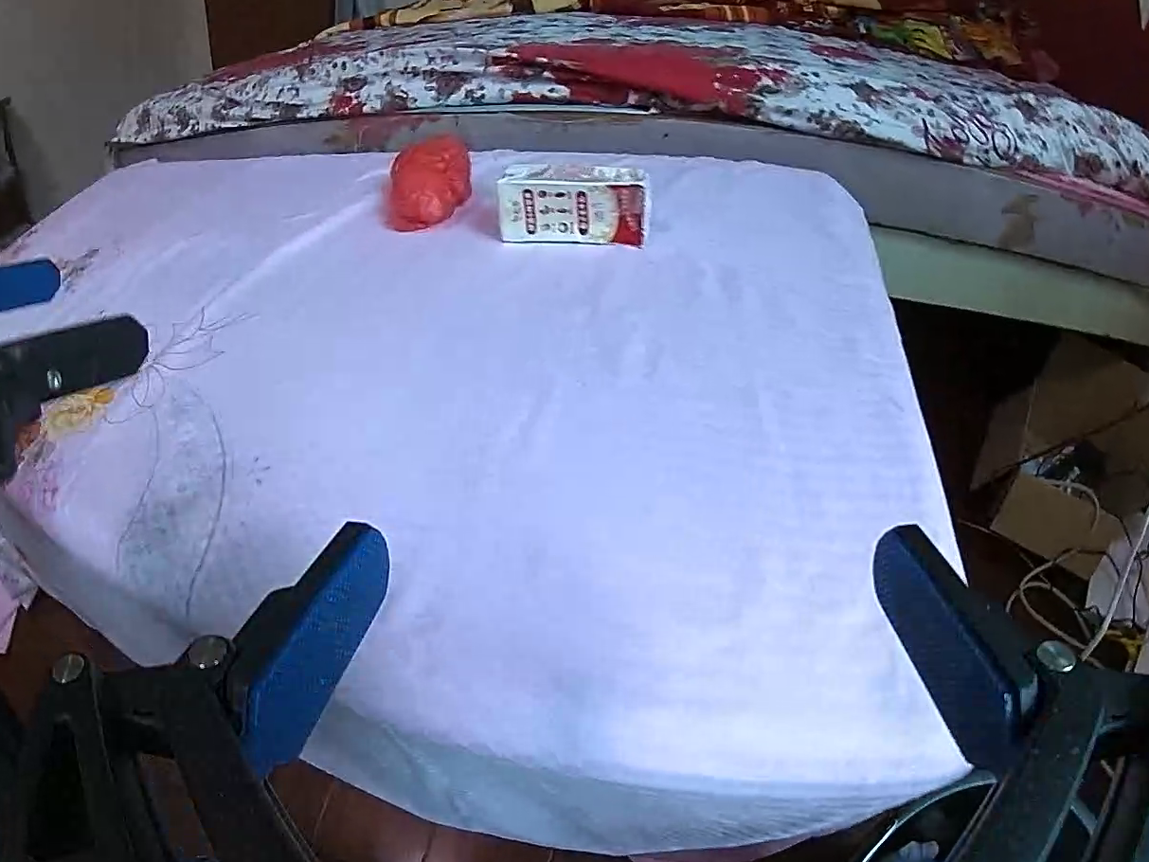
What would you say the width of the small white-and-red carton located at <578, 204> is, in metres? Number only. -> 0.057
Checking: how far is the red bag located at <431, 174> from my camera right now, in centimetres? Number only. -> 44.3
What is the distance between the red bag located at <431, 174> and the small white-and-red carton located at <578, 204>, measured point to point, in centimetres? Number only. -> 13.9
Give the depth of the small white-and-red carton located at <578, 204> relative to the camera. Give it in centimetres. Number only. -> 40.5
